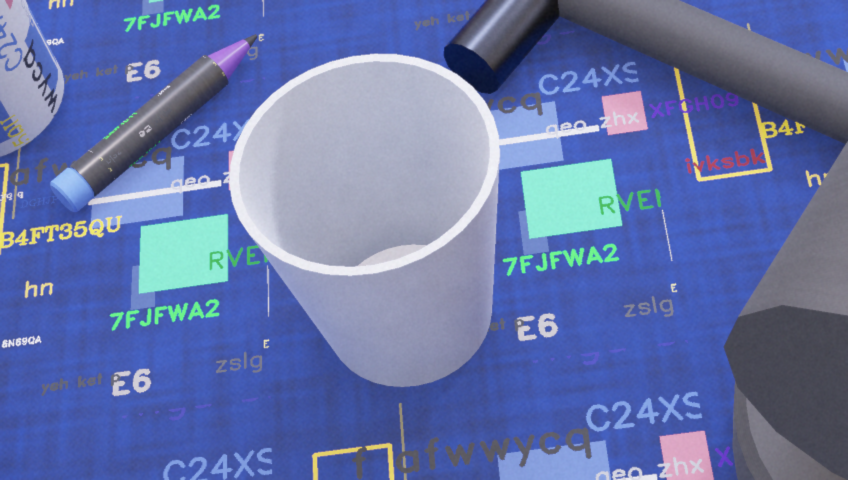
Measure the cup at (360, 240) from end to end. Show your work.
Actual size ≈ 11.4 cm
Opposite edges: (354, 371), (370, 55)
Apparent size = √((370 - 354)² + (371 - 55)²) = 316 px
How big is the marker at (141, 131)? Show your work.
Actual size ≈ 10.7 cm
Opposite edges: (60, 199), (256, 36)
Apparent size = √((256 - 60)² + (199 - 36)²) = 255 px
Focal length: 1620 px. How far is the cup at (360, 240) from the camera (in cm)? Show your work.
Depth = focal length × actual size / apparent size = 1620 × 11.4 / 316 = 58.4 cm
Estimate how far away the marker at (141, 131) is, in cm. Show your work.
Depth = focal length × actual size / apparent size = 1620 × 10.7 / 255 = 68.0 cm
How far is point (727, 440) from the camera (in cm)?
55.0
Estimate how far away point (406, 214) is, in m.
0.597
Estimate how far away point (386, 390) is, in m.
0.580
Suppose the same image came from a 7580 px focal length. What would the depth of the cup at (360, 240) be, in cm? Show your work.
Depth = focal length × actual size / apparent size = 7580 × 11.4 / 316 = 273.5 cm
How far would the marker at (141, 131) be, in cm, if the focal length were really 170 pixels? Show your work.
Depth = focal length × actual size / apparent size = 170 × 10.7 / 255 = 7.1 cm
